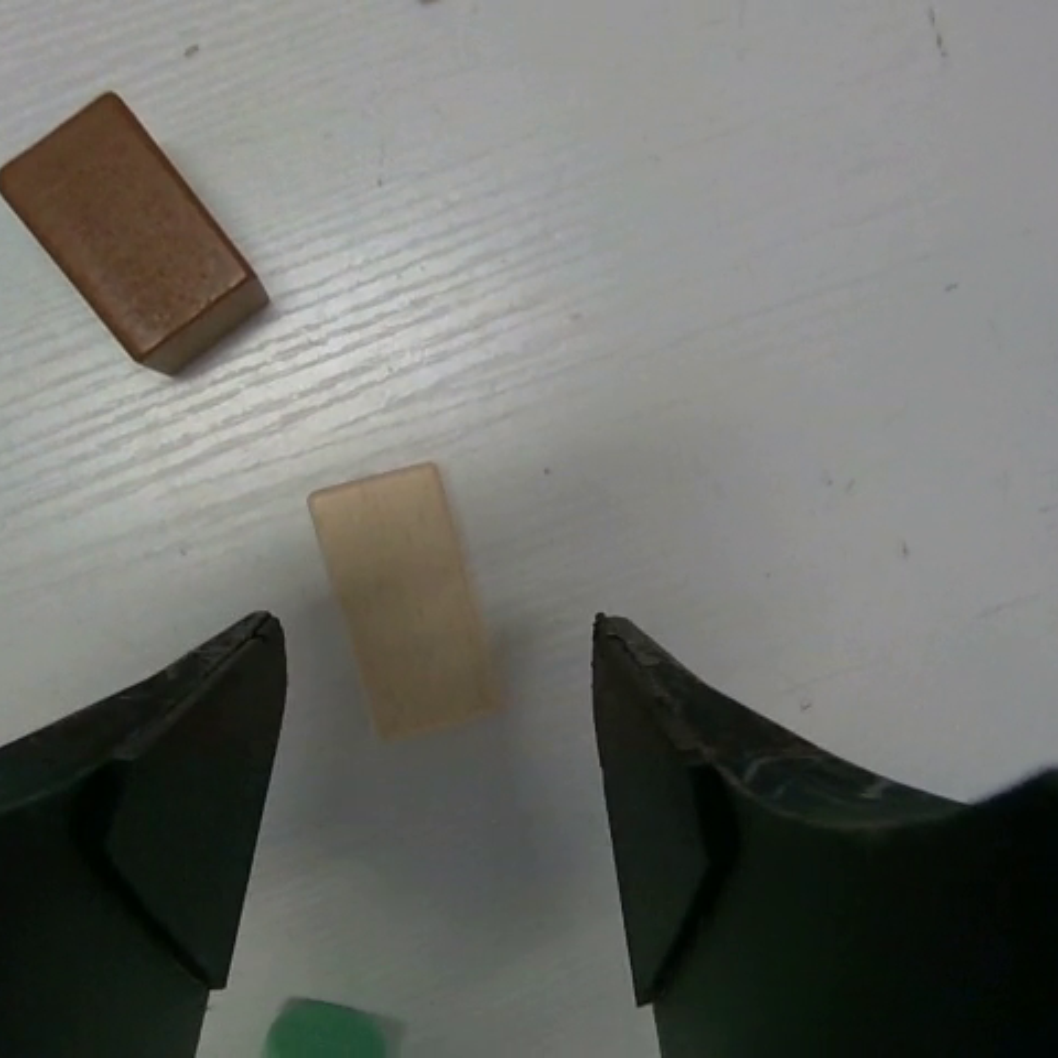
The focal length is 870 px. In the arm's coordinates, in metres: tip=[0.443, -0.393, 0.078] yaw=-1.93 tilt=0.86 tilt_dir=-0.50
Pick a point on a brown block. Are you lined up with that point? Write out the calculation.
Brown block: pixel (93, 188)
Spot straight below the gripper: (408, 598)
Gap right in the image ≈ -0.062 m
Gap up in the image ≈ 0.083 m
Image right, in the arm's axes = (cos(yaw), sin(yaw)) = (cos(-1.93), sin(-1.93)) = (-0.352, -0.936)
Image up, in the arm's axes = (-sin(yaw), cos(yaw)) = (0.936, -0.352)
Move = gap right * image right + gap up * image up = -0.062 * (-0.352, -0.936) + 0.083 * (0.936, -0.352) = (0.100, 0.029) m
Target = tip + move = (0.443, -0.393) + (0.100, 0.029) = (0.543, -0.364) m
Length of the move = sqrt(0.100^2 + 0.029^2) = 0.104 m
Lined up (within 0.02 m)? 0.104 >= 0.02, so no
